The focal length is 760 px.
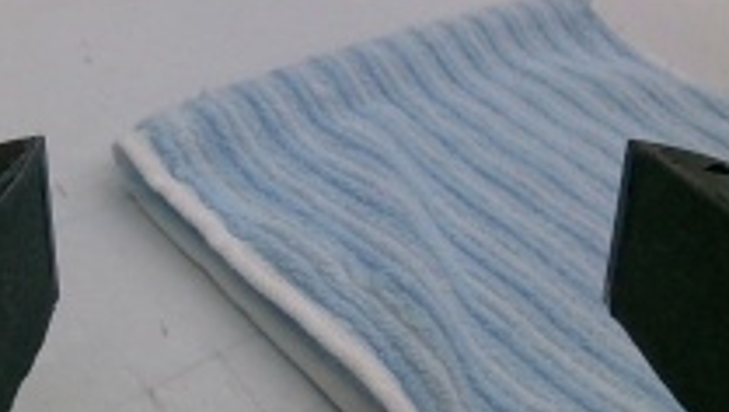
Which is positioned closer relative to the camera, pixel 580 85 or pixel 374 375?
pixel 374 375

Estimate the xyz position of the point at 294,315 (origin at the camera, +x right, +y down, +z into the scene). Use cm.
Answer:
(-1.8, 2.8, 19.7)

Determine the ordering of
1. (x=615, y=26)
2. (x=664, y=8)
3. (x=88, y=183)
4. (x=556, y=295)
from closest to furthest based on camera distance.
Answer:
1. (x=88, y=183)
2. (x=556, y=295)
3. (x=615, y=26)
4. (x=664, y=8)

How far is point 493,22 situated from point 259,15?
107mm

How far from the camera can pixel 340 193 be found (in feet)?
0.802

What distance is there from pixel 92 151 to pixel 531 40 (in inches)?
8.77

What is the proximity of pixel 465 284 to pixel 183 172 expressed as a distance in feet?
0.296

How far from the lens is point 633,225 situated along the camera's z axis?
0.104 metres

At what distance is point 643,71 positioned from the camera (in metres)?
0.378

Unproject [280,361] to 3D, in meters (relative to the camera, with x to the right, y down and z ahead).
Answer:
(-0.021, 0.038, 0.189)

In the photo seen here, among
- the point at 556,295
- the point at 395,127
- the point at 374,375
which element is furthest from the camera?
the point at 395,127

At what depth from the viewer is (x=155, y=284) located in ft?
0.639

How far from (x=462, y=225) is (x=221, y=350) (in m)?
0.097

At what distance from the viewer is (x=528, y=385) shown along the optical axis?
0.677 ft

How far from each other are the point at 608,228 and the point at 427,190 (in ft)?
0.208

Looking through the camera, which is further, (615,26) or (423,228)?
(615,26)

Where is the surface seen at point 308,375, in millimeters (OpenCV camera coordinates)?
(-14, 41, 189)

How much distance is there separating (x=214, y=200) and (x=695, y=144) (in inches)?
8.47

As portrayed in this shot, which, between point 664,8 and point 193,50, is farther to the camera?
point 664,8

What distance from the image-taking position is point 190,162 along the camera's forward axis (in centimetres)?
23.0

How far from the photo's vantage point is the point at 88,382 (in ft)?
0.552

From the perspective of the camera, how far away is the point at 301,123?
0.874 feet

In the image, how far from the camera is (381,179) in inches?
10.08
